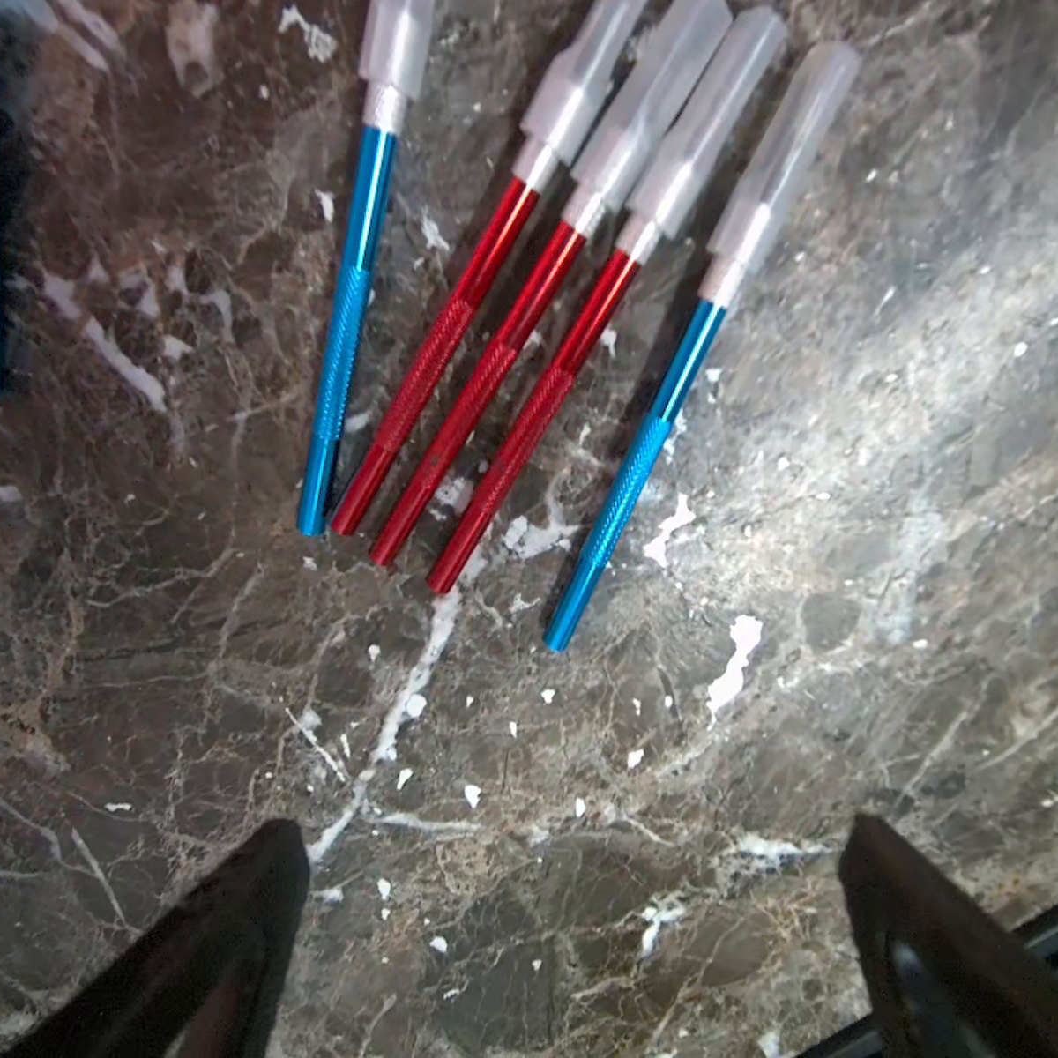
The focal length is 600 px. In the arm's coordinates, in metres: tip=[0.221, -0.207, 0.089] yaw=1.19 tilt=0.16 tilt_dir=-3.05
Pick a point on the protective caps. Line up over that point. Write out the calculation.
Protective caps: pixel (656, 119)
Spot straight below the gripper: (590, 608)
Offset right in the image ≈ 0.013 m
Offset up in the image ≈ 0.112 m
Image right, in the arm's axes = (cos(yaw), sin(yaw)) = (cos(1.19), sin(1.19)) = (0.372, 0.928)
Image up, in the arm's axes = (-sin(yaw), cos(yaw)) = (-0.928, 0.372)
Move = offset right × image right + offset up × image up = 0.013 × (0.372, 0.928) + 0.112 × (-0.928, 0.372) = (-0.099, 0.054) m
Target = tip + move = (0.221, -0.207) + (-0.099, 0.054) = (0.122, -0.153) m
Distance to move = √((-0.099)² + 0.054²) = 0.113 m
Already lined up (within 0.02 m)? 0.113 ≥ 0.02, so no
